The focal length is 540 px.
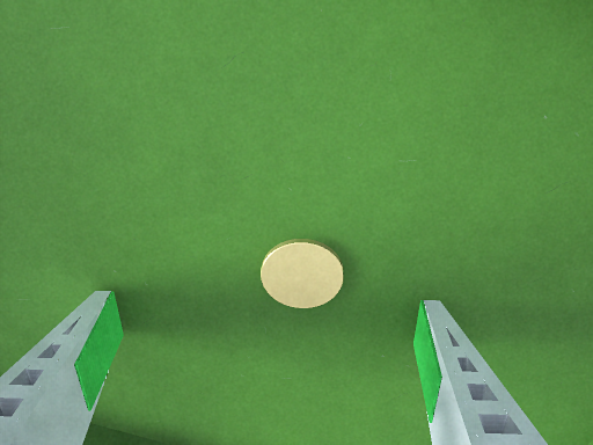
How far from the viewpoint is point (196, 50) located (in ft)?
0.327

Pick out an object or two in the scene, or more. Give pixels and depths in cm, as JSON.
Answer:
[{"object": "tray", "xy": [278, 151], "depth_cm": 11.0}, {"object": "coin", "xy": [302, 272], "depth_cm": 12.4}]

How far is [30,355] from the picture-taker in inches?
4.29

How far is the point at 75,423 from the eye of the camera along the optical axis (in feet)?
0.370

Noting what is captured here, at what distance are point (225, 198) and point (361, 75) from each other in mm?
39

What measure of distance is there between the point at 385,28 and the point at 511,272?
64 millimetres

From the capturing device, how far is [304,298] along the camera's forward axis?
0.128 meters

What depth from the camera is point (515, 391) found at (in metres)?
0.145

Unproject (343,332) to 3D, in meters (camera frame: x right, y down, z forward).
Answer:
(0.012, 0.028, 0.136)

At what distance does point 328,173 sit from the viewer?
11.2cm

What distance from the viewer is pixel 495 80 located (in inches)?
3.95

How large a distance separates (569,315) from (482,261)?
0.028m

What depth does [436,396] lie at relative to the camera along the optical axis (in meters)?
0.112

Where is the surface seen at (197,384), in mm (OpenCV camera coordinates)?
(-28, 45, 150)
